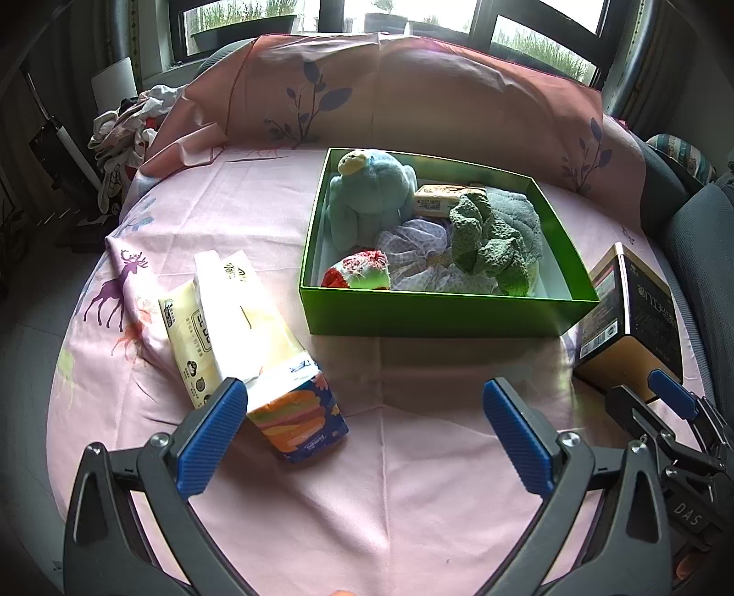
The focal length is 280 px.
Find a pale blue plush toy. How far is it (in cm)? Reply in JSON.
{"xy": [373, 189], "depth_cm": 23.8}
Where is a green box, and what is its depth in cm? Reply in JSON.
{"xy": [335, 311], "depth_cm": 20.5}
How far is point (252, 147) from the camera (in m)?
0.411
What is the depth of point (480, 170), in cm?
30.2
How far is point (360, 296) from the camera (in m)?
0.188
